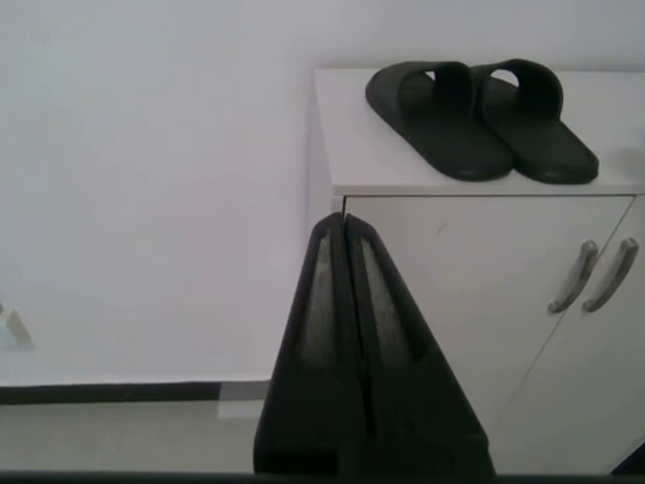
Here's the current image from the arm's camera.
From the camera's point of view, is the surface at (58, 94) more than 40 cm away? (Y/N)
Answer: Y
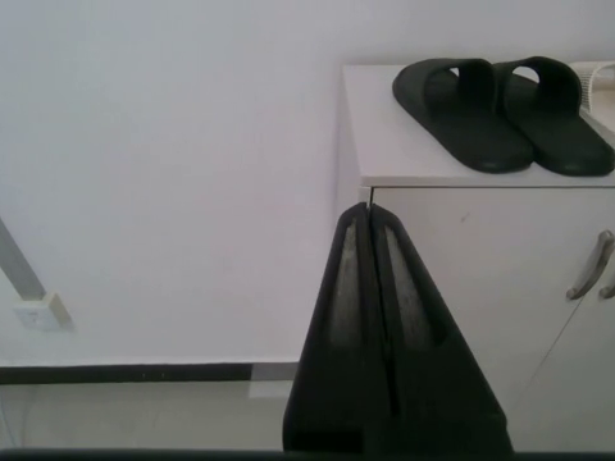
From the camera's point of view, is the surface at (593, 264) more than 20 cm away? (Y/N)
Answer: Y
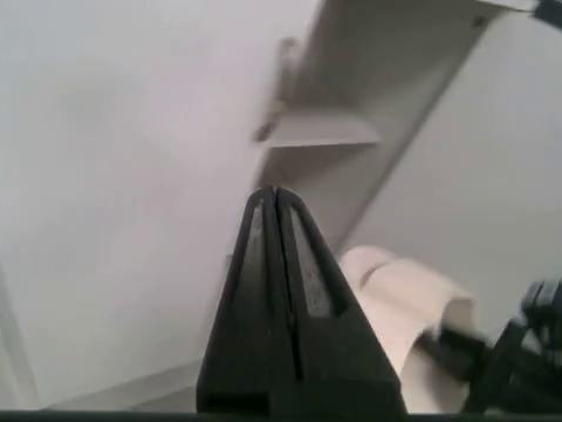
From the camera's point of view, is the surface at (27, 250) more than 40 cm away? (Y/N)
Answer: N
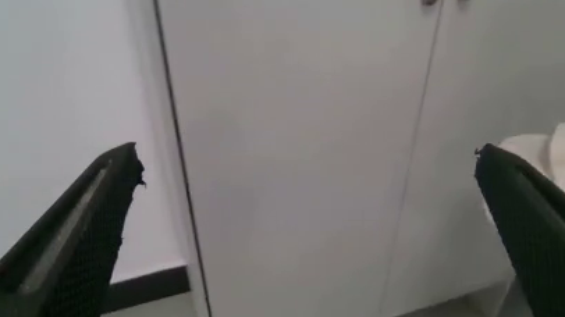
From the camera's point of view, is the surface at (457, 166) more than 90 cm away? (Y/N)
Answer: N
